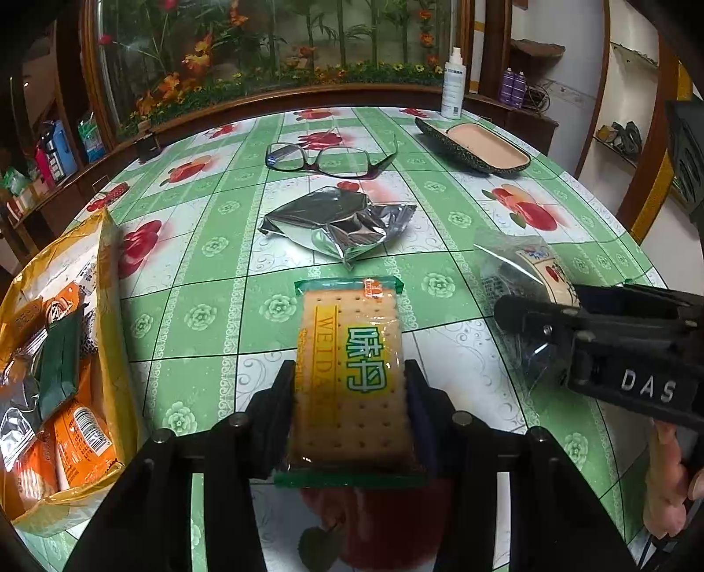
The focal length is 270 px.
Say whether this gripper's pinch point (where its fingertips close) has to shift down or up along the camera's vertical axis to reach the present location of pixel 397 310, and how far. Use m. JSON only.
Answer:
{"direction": "up", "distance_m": 0.027}

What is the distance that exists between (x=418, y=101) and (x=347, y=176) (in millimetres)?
1161

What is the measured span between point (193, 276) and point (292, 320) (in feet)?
0.297

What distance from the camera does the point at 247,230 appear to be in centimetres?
20.7

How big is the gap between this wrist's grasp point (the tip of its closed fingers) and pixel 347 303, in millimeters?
33

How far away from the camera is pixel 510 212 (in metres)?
0.225

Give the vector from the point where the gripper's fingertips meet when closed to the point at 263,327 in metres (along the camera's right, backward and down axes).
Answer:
(-0.049, -0.018, -0.017)

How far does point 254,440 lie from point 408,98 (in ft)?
4.562

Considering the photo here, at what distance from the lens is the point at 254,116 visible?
96.7 centimetres

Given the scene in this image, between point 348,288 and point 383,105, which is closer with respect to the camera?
point 348,288

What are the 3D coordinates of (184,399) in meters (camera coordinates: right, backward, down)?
(-0.089, -0.118, 0.055)

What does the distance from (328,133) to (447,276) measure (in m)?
0.328

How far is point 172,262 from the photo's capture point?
18.8 centimetres

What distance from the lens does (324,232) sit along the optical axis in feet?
0.513

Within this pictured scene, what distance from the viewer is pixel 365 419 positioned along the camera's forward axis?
3.81 inches

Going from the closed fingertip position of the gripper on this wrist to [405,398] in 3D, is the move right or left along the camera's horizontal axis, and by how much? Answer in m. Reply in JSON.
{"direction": "right", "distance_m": 0.023}

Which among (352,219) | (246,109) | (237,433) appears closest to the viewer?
(237,433)

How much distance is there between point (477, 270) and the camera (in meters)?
0.174

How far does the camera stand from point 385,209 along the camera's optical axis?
179mm

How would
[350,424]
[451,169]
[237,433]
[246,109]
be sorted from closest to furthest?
1. [237,433]
2. [350,424]
3. [451,169]
4. [246,109]

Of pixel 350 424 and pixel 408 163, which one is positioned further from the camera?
pixel 408 163

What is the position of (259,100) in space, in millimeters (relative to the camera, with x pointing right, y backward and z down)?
(-397, -907, -860)

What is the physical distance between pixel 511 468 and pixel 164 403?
16.2cm

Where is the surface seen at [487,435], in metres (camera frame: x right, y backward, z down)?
(0.041, -0.065, 0.041)

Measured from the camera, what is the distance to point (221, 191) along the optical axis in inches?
10.14

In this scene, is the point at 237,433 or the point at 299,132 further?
the point at 299,132

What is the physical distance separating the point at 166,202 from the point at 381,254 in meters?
0.271
